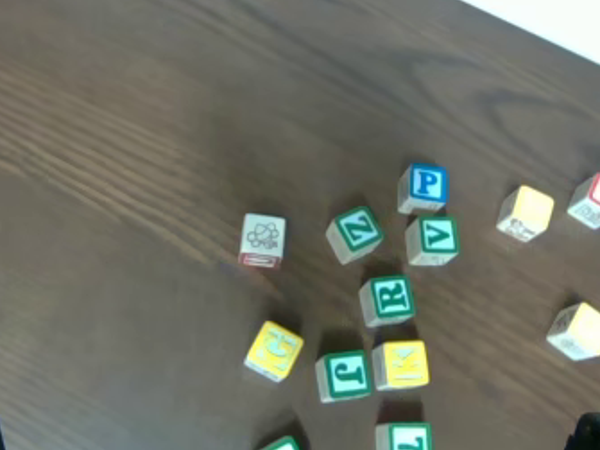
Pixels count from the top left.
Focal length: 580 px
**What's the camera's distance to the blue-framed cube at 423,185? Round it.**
18 inches

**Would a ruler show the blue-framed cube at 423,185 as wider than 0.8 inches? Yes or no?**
yes

